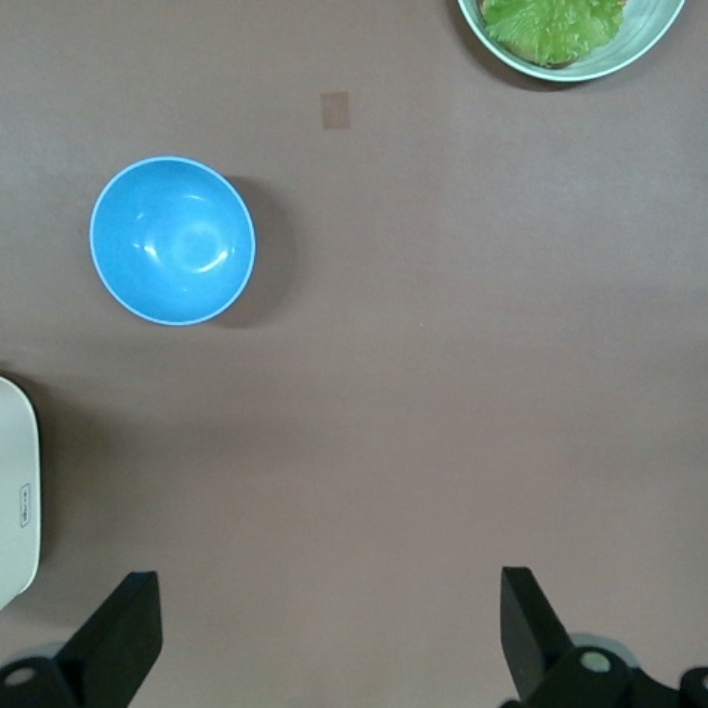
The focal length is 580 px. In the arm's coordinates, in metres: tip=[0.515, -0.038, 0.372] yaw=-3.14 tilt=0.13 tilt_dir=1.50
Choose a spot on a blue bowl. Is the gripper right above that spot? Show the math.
Blue bowl: pixel (172, 226)
Spot straight below the gripper: (362, 342)
Gap right in the image ~ -0.163 m
Gap up in the image ~ 0.107 m
Image right, in the arm's axes = (cos(yaw), sin(yaw)) = (cos(-3.14), sin(-3.14)) = (-1.000, -0.002)
Image up, in the arm's axes = (-sin(yaw), cos(yaw)) = (0.002, -1.000)
Move = gap right * image right + gap up * image up = -0.163 * (-1.000, -0.002) + 0.107 * (0.002, -1.000) = (0.163, -0.107) m
Goal = tip + move = (0.515, -0.038) + (0.163, -0.107) = (0.678, -0.145) m
Length of the move = sqrt(0.163**2 + (-0.107)**2) = 0.195 m
Lined up (within 0.02 m)? 0.195 >= 0.02, so no
